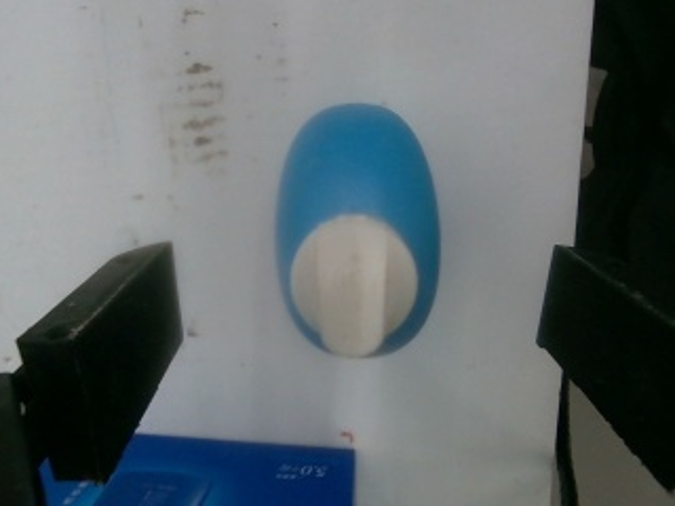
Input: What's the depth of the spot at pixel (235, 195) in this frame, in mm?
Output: 305 millimeters
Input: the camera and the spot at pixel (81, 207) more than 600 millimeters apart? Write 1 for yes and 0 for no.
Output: 0
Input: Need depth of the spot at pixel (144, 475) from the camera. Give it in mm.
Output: 301 millimeters
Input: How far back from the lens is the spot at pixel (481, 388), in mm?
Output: 322 millimeters
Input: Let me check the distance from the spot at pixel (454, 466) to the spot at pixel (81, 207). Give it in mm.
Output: 326 millimeters
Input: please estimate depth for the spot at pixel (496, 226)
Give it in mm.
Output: 300 millimeters
